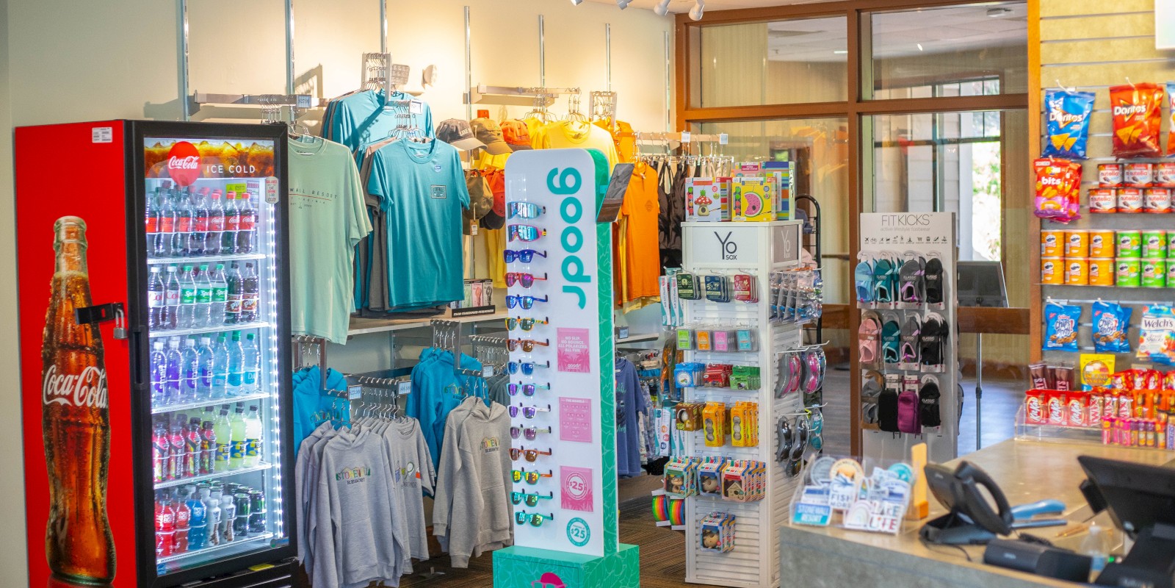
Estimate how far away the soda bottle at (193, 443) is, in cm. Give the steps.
Opposite edges: (194, 417), (191, 476)
Physical size ≈ 25.1 cm
Size in the image = √((194 − 191)² + (476 − 417)²) = 59 px
Focal length ≈ 1140 px
Depth = focal length × physical size ÷ size in the image = 1140 × 25.1 ÷ 59 = 485.0 cm
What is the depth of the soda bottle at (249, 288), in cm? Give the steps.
Opposite edges: (251, 262), (249, 322)
Physical size ≈ 26.0 cm
Size in the image = √((251 − 249)² + (322 − 262)²) = 60 px
Depth = focal length × physical size ÷ size in the image = 1140 × 26.0 ÷ 60 = 494.0 cm
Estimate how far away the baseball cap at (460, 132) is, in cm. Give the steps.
Opposite edges: (439, 123), (485, 147)
Physical size ≈ 28.4 cm
Size in the image = √((485 − 439)² + (147 − 123)²) = 52 px
Depth = focal length × physical size ÷ size in the image = 1140 × 28.4 ÷ 52 = 622.6 cm
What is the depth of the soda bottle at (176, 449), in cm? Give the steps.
Opposite edges: (177, 424), (175, 479)
Physical size ≈ 22.7 cm
Size in the image = √((177 − 175)² + (479 − 424)²) = 55 px
Depth = focal length × physical size ÷ size in the image = 1140 × 22.7 ÷ 55 = 470.5 cm
